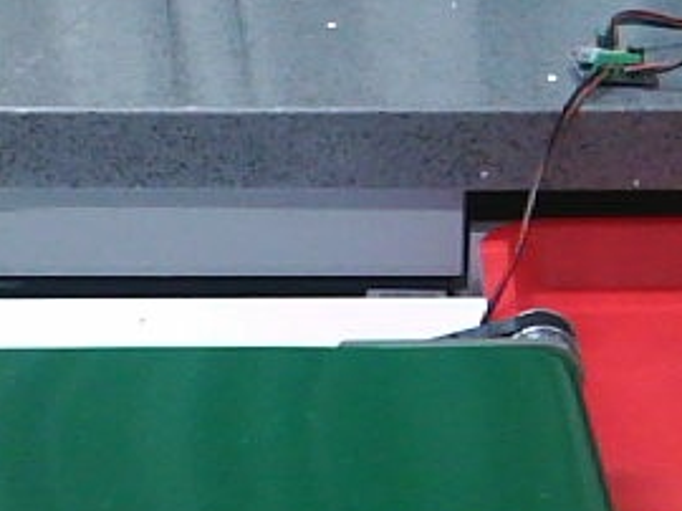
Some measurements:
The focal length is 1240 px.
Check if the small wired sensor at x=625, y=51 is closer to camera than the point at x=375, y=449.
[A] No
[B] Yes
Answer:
[A] No
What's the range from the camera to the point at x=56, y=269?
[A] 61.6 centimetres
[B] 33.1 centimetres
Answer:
[A] 61.6 centimetres
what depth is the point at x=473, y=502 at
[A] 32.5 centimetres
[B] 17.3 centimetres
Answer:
[A] 32.5 centimetres
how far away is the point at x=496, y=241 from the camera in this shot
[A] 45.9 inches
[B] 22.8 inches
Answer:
[B] 22.8 inches
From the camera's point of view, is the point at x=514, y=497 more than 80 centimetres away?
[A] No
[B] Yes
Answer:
[A] No
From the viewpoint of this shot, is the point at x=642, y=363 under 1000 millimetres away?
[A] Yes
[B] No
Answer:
[A] Yes
